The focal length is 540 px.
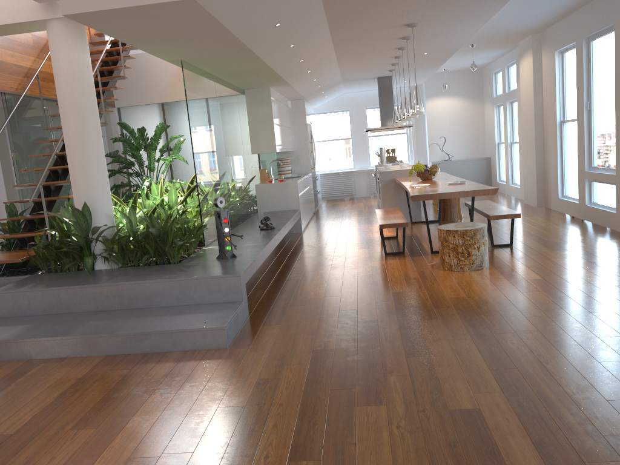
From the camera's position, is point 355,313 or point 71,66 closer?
point 355,313

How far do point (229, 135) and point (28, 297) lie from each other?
3.44 metres

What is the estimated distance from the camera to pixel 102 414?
9.23ft

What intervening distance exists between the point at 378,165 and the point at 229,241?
6.59 metres

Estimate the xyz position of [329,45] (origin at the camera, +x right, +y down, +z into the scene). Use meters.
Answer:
(0.23, -2.30, 6.58)

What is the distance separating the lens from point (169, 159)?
7.77m

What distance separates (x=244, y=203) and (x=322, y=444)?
5517 mm

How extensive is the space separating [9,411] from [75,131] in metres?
2.62

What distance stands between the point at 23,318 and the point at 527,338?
3.75 metres

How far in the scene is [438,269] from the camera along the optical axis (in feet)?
17.2

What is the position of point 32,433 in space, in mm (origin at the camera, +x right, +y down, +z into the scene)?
(-1384, 1004, 2677)

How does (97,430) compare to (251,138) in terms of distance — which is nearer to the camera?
(97,430)

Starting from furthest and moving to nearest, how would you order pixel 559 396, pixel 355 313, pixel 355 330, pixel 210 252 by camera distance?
pixel 210 252
pixel 355 313
pixel 355 330
pixel 559 396

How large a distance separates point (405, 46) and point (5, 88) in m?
5.02

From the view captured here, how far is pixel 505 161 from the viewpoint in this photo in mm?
10824

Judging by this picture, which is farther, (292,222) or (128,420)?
(292,222)

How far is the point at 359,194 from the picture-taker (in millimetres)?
13372

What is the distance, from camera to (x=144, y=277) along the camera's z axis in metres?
4.36

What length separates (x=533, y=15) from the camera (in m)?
6.93

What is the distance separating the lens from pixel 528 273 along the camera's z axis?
476 centimetres

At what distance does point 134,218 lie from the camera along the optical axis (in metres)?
5.06

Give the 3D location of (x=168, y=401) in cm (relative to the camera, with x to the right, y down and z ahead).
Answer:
(-77, 91, 290)

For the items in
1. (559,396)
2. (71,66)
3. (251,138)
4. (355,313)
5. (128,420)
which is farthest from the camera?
(251,138)
